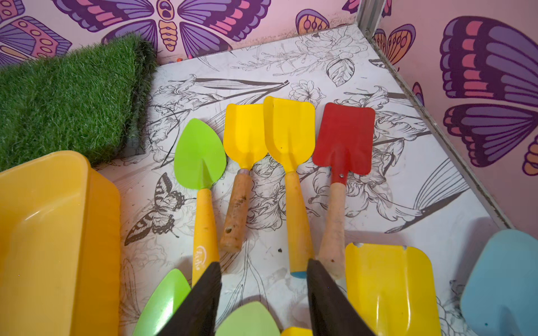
Query: For alignment with the yellow shovel @ (288,116), what lateral step should the arm take?
Options: 3.1 cm to the left | 3.1 cm to the right
Result: 3.1 cm to the right
Query: Would the gripper still be short of the yellow shovel @ (288,116) after advancing 40 cm in the direction it points?
Options: Yes | No
Result: No
